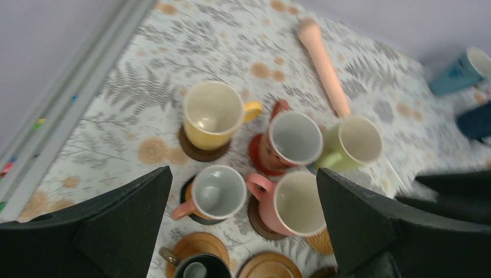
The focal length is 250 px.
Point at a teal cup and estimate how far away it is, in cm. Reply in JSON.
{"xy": [468, 72], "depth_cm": 54.6}
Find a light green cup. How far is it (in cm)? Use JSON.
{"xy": [347, 134], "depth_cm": 44.5}
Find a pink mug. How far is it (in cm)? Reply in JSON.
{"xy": [292, 142], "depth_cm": 42.0}
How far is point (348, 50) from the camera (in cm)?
60.4
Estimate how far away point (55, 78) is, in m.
0.428
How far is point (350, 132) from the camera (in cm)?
43.6
